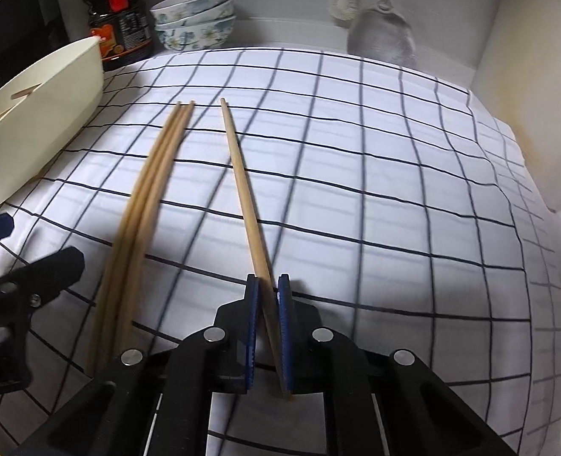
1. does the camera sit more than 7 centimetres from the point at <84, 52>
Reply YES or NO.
YES
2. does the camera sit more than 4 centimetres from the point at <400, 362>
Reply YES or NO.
YES
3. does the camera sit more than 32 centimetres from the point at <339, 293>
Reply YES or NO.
NO
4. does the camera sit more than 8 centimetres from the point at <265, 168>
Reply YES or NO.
YES
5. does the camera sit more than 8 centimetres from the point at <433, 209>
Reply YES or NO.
YES
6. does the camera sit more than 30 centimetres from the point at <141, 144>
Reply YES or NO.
NO
